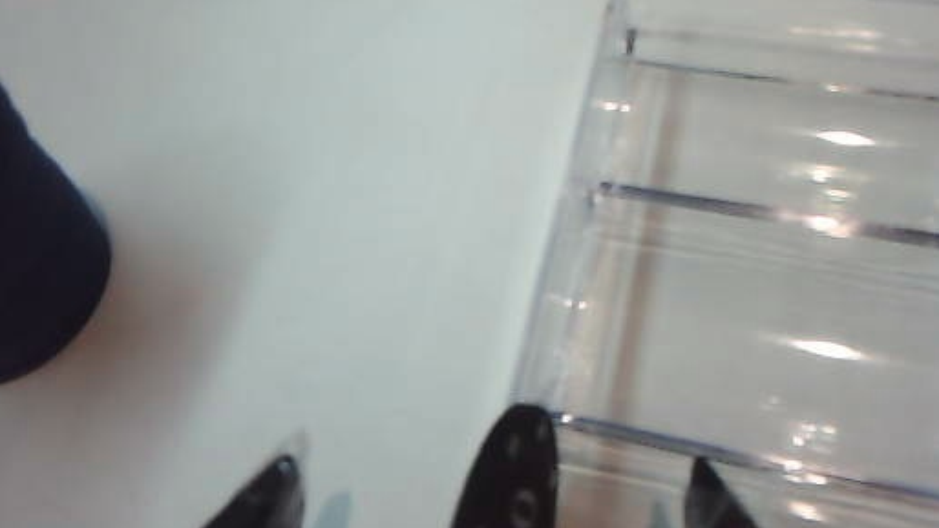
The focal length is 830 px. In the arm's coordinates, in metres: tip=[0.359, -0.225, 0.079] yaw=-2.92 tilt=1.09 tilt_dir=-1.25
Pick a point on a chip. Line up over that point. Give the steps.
Chip: at (508, 510)
Going straight down, the gripper lands at: (498, 498)
Offset right in the picture ≈ 0.000 m
Offset up in the picture ≈ 0.000 m
Picture right, in the arm's axes = (cos(yaw), sin(yaw)) = (cos(-2.92), sin(-2.92)) = (-0.976, -0.220)
Picture up, in the arm's axes = (-sin(yaw), cos(yaw)) = (0.220, -0.976)
Move = offset right * picture right + offset up * picture up = 0.000 * (-0.976, -0.220) + 0.000 * (0.220, -0.976) = (0.000, 0.000) m
New position = tip + move = (0.359, -0.225) + (0.000, 0.000) = (0.359, -0.225) m
Distance to move = sqrt(0.000^2 + 0.000^2) = 0.000 m
Lined up to begin with (within 0.02 m)? 0.000 < 0.02, so yes
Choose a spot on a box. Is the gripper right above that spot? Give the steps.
Box: at (828, 265)
Going straight down, the gripper lands at: (498, 498)
Offset right in the picture ≈ 0.048 m
Offset up in the picture ≈ 0.046 m
Picture right, in the arm's axes = (cos(yaw), sin(yaw)) = (cos(-2.92), sin(-2.92)) = (-0.976, -0.220)
Picture up, in the arm's axes = (-sin(yaw), cos(yaw)) = (0.220, -0.976)
Move = offset right * picture right + offset up * picture up = 0.048 * (-0.976, -0.220) + 0.046 * (0.220, -0.976) = (-0.037, -0.055) m
New position = tip + move = (0.359, -0.225) + (-0.037, -0.055) = (0.322, -0.280) m
Distance to move = sqrt((-0.037)^2 + (-0.055)^2) = 0.066 m
Lined up (within 0.02 m)? 0.066 >= 0.02, so no
